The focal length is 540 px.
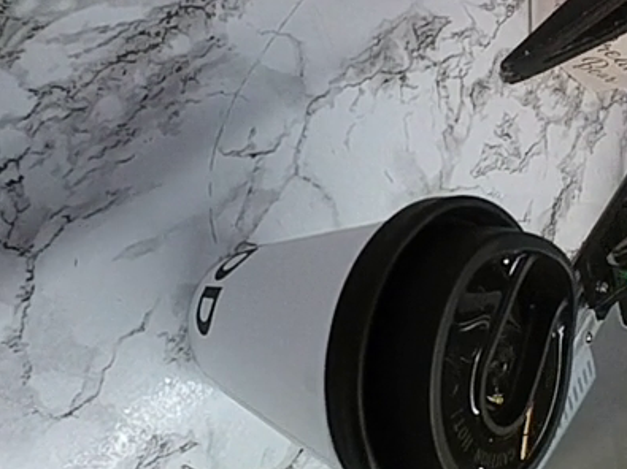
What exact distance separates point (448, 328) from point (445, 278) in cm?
1.1

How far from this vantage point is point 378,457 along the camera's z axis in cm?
11.0

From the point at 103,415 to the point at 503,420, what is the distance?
14.5cm

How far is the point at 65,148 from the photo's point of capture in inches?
7.22

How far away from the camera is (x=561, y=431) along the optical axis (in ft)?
1.290

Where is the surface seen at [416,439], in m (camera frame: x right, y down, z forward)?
(0.021, 0.043, 0.105)

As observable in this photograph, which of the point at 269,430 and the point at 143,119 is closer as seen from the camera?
the point at 143,119

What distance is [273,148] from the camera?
23.7 centimetres

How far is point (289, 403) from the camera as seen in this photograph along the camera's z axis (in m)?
0.131

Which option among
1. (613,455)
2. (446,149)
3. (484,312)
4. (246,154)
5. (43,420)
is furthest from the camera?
(613,455)

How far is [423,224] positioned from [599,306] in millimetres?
384

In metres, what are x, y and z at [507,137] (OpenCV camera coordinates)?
(0.132, -0.067, 0.346)

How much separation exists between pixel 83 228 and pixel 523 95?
310 mm

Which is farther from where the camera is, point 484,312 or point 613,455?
point 613,455

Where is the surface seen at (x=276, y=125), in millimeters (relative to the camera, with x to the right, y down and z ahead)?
(-17, -49, 238)

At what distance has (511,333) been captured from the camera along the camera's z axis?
126 millimetres

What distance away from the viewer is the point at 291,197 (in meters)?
0.241

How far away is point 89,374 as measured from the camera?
186 mm

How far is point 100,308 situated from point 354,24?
0.187 meters

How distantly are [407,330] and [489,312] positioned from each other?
0.94 inches

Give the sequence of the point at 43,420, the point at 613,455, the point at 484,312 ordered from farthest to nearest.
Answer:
the point at 613,455 > the point at 43,420 > the point at 484,312

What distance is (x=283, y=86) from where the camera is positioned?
0.789 feet

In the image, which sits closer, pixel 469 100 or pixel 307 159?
pixel 307 159
